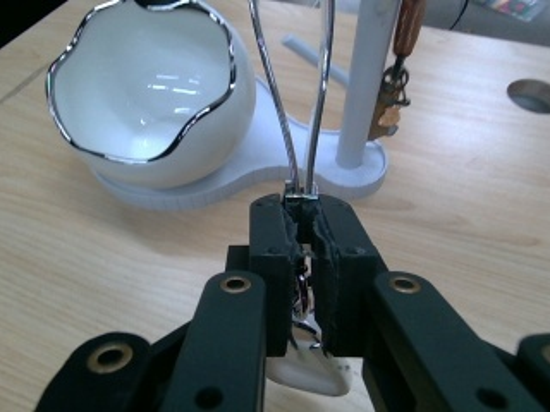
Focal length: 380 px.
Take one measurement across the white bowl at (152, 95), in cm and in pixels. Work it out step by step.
Real span ≈ 13.2 cm
Edges: (47, 94), (255, 94)
Span in the image = 255 - 47 = 208 px
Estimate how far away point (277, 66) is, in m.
0.376
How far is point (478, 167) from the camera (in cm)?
29.2
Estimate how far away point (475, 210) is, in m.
0.269
